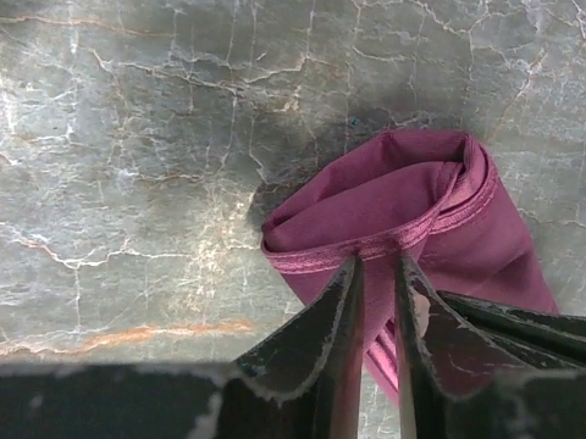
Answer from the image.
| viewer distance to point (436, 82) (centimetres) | 17.2 |
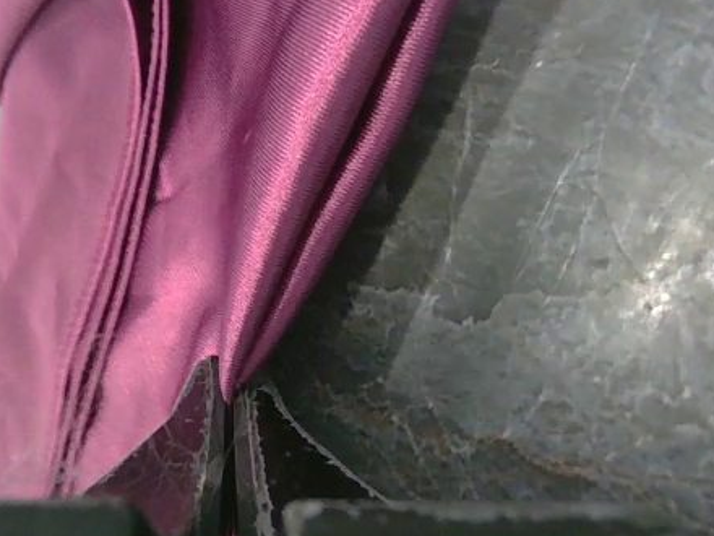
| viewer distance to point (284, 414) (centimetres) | 10.9 |
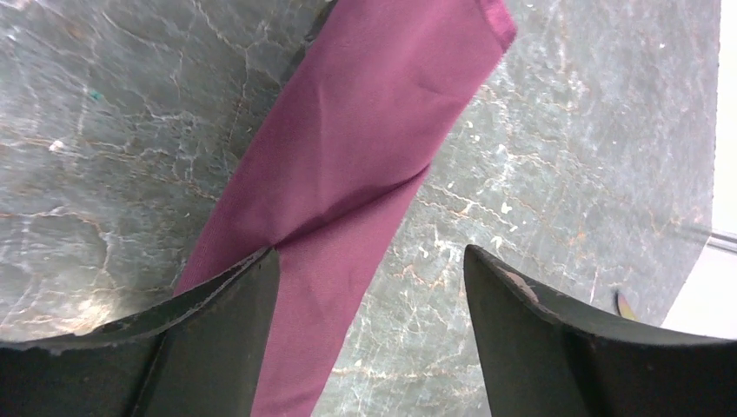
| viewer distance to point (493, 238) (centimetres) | 26.3 |
